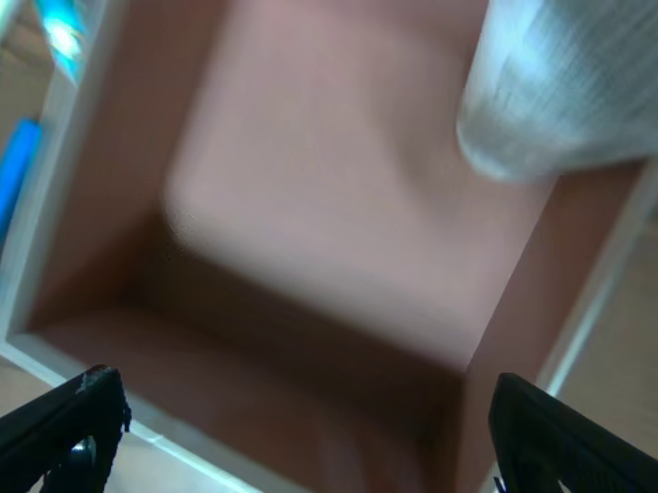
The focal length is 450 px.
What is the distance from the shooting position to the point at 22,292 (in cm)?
15.5

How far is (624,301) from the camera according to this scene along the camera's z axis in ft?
0.689

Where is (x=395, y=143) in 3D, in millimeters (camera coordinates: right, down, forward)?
(32, -50, 217)

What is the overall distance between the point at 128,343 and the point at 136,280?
51mm

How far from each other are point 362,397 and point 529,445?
0.514 feet

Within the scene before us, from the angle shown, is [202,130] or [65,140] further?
[202,130]

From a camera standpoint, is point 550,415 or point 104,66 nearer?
point 550,415

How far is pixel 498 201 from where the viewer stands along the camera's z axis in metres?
0.212

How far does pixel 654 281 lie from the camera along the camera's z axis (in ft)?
0.679

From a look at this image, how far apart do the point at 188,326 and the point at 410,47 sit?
0.184 m

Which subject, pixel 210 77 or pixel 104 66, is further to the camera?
pixel 210 77

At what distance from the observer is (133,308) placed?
236 millimetres

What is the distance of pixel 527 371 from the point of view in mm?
147

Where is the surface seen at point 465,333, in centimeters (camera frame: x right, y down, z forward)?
(6.6, 4.2, 22.0)

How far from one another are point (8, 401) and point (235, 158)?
21.9 cm

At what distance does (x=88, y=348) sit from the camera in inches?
6.98

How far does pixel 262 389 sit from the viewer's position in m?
0.215
